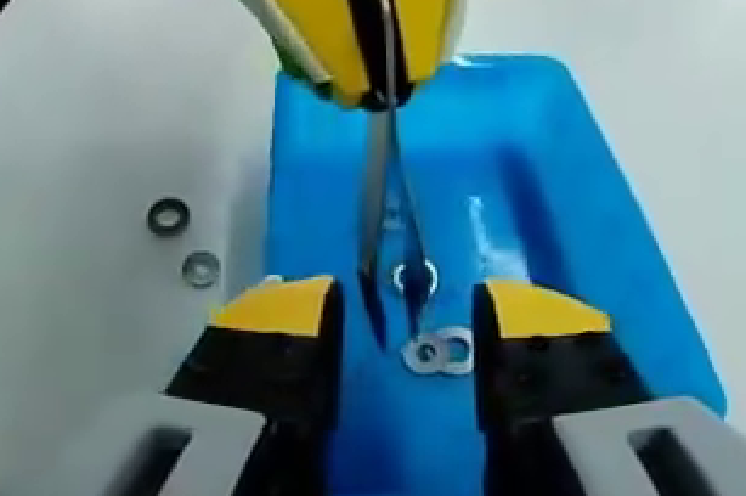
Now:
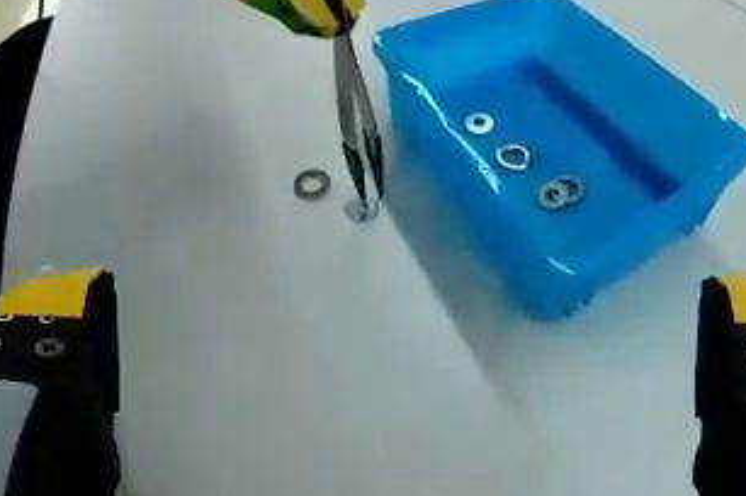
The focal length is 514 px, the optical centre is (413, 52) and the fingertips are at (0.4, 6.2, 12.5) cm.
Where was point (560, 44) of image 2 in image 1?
[548, 140]
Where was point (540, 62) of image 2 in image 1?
[520, 154]
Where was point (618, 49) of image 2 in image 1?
[605, 171]
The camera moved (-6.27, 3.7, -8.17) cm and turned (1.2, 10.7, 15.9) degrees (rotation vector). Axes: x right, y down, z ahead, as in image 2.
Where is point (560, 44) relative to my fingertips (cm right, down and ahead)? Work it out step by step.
Match in image 1: (548, 140)
Lens distortion: small
Without the rotation = (548, 140) rotated by (-1.2, -10.7, -15.9) degrees = (470, 122)
Parallax in x = 470 − 560 = -90 px
Pixels from centre = 470 − 413 = 57 px
Depth = (focal length × move right − pixels from centre × move ahead) ÷ parallax = (514 × (-6.27) − 57 × (-8.17)) ÷ (-90) = (-3222.78 − (-465.69)) ÷ (-90) = -2757.09 ÷ (-90) = 30.6 cm
Right of the camera ≈ 9.0 cm
Down from the camera ≈ -0.5 cm
Offset = (right, down, depth) − fingertips = (9.0, -0.5, 30.6) − (0.4, 6.2, 12.5) = (8.6, -6.7, 18.1) cm
Would closing now pinch that exact spot? no
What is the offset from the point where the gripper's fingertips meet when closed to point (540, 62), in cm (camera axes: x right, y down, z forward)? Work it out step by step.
Match in image 1: (520, 154)
Lens distortion: small
Without the rotation = (520, 154) rotated by (-1.2, -10.7, -15.9) degrees = (449, 143)
Parallax in x = 449 − 540 = -91 px
Pixels from centre = 449 − 413 = 36 px
Depth = (focal length × move right − pixels from centre × move ahead) ÷ parallax = (514 × (-6.27) − 36 × (-8.17)) ÷ (-91) = (-3222.78 − (-294.12)) ÷ (-91) = -2928.66 ÷ (-91) = 32.2 cm
Right of the camera ≈ 8.2 cm
Down from the camera ≈ 0.6 cm
Offset = (right, down, depth) − fingertips = (8.2, 0.6, 32.2) − (0.4, 6.2, 12.5) = (7.8, -5.6, 19.7) cm
Would closing now pinch that exact spot? no
